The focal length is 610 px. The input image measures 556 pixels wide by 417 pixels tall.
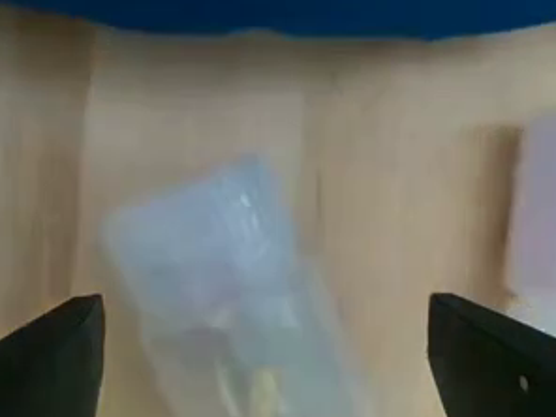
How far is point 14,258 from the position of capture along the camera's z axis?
10.7cm

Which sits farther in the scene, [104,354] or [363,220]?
[363,220]

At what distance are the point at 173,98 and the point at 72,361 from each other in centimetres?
5.6

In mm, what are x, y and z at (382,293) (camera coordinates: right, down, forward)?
(22, 19, 135)

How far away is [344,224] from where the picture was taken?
0.132m

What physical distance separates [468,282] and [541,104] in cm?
4.7

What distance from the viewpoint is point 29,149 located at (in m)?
0.108

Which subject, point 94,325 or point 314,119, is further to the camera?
point 314,119

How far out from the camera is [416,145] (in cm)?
13.9

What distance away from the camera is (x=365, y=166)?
0.134 metres

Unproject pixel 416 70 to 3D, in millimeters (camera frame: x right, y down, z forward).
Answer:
(30, -31, 140)

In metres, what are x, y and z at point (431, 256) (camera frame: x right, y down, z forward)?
(0.034, 0.011, 0.140)

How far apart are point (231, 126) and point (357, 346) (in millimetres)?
54

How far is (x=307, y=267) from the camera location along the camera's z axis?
0.129 meters

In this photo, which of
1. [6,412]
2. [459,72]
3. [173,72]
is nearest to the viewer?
[6,412]

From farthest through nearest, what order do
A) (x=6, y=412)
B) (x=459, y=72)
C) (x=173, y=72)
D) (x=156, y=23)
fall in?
(x=459, y=72) → (x=173, y=72) → (x=156, y=23) → (x=6, y=412)

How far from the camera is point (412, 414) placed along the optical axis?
138 mm

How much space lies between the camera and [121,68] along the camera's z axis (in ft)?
0.376

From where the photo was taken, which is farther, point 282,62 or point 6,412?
point 282,62

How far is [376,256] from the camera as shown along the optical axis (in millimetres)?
135

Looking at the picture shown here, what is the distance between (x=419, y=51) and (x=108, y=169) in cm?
7.4

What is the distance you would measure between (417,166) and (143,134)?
0.061 metres

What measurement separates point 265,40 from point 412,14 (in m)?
0.032
